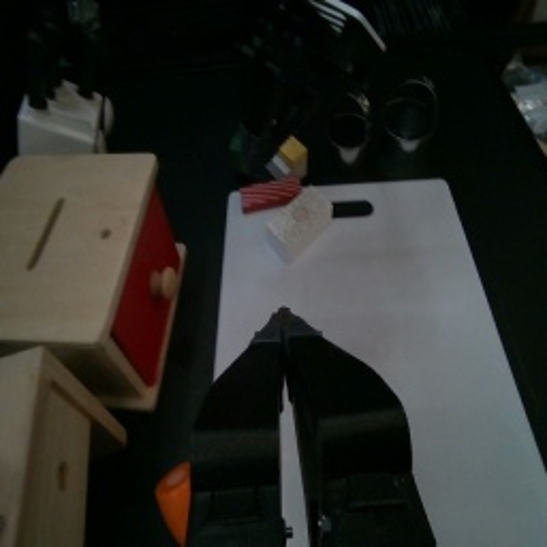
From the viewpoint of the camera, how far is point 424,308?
0.338 metres

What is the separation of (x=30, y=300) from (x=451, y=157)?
0.468m

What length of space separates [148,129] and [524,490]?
54.5 centimetres

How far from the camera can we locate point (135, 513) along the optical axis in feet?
0.917

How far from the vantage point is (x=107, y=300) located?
9.49 inches

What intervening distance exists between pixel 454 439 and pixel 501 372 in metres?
0.070

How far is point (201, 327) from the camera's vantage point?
35.1 cm

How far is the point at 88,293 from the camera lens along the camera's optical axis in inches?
9.61

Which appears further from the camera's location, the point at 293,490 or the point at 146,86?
the point at 146,86

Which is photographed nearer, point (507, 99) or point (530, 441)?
point (530, 441)

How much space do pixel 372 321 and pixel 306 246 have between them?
9.7 cm

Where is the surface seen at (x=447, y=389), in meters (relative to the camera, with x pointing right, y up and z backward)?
(0.157, -0.077, -0.301)

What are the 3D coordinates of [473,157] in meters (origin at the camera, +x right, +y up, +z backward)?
(0.256, 0.115, -0.428)

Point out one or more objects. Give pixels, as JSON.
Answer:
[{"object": "round cutters", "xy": [413, 99]}]

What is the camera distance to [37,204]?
0.288 metres

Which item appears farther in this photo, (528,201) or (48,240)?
(528,201)

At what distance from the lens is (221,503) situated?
0.230ft

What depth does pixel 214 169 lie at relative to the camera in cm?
45.4
